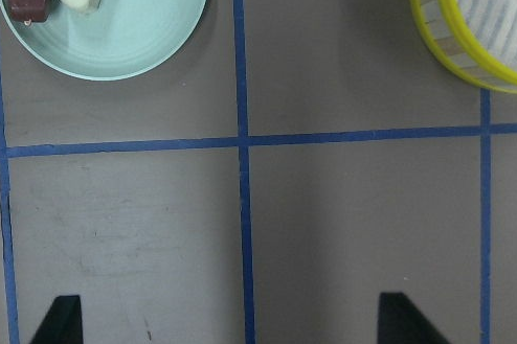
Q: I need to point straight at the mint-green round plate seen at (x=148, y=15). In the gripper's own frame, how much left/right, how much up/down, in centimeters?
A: Left by 5.3 cm and up by 13.7 cm.
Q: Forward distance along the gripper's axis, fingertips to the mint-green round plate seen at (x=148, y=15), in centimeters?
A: 32.7 cm.
